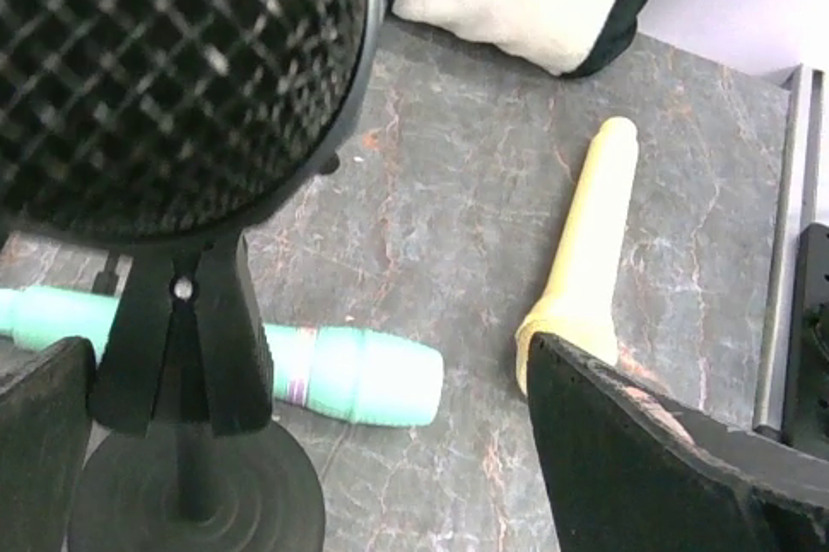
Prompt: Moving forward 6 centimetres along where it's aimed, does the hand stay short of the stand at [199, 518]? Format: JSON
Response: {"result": false}

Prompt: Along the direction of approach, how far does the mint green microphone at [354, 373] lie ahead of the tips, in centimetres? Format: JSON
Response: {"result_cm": 9.1}

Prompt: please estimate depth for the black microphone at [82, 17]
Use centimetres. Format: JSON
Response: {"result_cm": 8.2}

